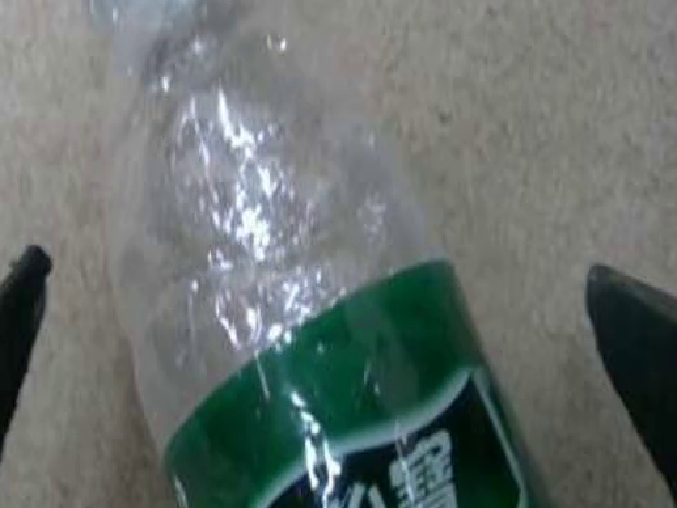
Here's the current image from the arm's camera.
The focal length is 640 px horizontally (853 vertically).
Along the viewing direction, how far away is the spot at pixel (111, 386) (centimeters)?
About 14.6 centimeters.
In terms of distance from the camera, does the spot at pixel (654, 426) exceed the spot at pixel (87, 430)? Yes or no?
No.
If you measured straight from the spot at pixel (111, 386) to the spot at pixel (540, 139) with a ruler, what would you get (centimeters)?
I get 11.4 centimeters.
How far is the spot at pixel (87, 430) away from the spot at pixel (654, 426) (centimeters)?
It's about 11.6 centimeters.
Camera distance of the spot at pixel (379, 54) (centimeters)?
Approximately 17.0 centimeters.
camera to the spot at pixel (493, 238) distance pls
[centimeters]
Roughly 16.4 centimeters.
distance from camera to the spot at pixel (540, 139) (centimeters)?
Maybe 16.6 centimeters.
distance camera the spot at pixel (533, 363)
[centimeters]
It's about 16.1 centimeters away.
